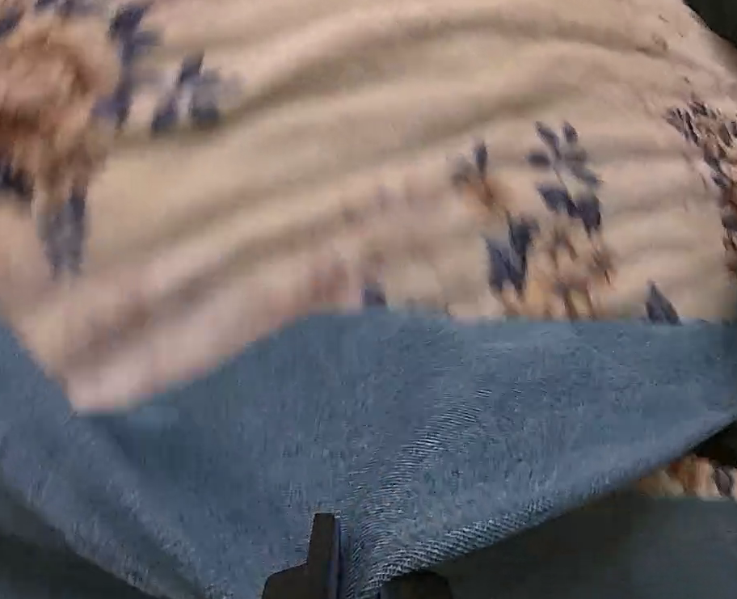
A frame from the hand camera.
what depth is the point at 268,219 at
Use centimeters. 27.0 centimeters
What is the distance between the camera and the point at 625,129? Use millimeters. 374 millimeters
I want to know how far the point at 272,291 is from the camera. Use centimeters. 26.6 centimeters
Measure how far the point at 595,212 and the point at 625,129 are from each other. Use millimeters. 110 millimeters
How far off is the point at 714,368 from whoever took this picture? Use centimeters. 23.6 centimeters
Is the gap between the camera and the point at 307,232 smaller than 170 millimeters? No
